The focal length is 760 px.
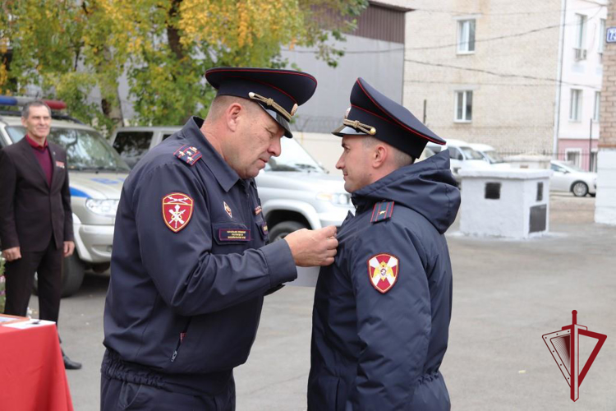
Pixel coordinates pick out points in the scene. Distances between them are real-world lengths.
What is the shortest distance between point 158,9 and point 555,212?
41.8 feet

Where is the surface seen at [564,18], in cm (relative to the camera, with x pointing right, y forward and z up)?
(1175, 3466, 855)

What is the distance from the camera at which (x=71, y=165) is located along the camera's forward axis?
924 cm

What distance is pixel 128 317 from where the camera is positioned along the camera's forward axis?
2383 mm

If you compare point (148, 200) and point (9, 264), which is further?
point (9, 264)

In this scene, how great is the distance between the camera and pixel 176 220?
7.29 ft

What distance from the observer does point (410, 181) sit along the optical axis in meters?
2.39

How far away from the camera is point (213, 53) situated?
527 inches

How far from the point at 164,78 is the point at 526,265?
6.40 metres

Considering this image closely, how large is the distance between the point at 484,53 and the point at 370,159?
36.4 m

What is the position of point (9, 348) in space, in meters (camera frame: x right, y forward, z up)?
(-1.09, 2.78, -0.52)

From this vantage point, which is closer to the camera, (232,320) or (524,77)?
(232,320)

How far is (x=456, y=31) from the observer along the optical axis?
37.9 meters

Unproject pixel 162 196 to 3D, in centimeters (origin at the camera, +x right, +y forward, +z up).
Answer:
(-43, 226, 3)

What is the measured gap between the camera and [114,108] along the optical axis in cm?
1381

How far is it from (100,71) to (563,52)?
27349mm

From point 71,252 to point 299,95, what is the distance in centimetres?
414

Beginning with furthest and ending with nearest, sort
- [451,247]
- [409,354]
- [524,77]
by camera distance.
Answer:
[524,77] → [451,247] → [409,354]

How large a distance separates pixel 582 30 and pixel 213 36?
28829 mm

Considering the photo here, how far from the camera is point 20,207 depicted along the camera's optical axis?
605 cm

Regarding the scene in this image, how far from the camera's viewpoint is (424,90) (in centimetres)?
3903

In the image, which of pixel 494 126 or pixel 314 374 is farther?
pixel 494 126

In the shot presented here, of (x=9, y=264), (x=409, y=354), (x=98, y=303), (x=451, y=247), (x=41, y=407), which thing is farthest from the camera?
(x=451, y=247)
